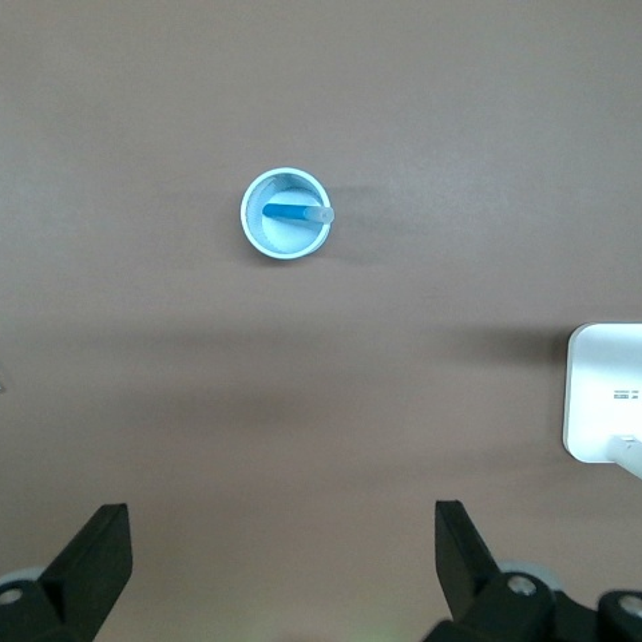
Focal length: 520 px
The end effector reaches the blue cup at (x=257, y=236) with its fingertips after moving 4.9 centimetres to the left, 10.6 centimetres up and 40.1 centimetres forward.
